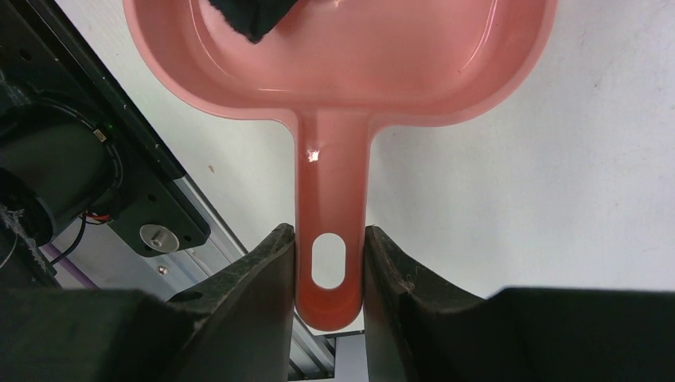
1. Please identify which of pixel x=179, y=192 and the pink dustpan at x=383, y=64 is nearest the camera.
the pink dustpan at x=383, y=64
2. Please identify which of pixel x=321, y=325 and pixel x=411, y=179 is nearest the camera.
pixel x=321, y=325
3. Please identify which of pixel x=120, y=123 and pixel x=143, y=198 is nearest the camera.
pixel x=120, y=123
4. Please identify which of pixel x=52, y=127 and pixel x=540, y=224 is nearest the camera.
pixel x=52, y=127
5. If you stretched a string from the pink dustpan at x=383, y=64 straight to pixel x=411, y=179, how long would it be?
8.0cm
